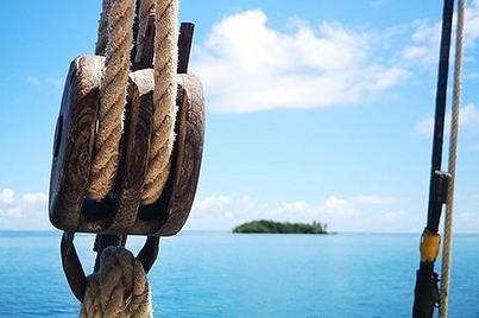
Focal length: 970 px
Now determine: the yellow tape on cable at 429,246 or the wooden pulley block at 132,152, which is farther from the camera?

the yellow tape on cable

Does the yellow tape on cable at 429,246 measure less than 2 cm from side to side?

no

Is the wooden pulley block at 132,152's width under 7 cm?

no

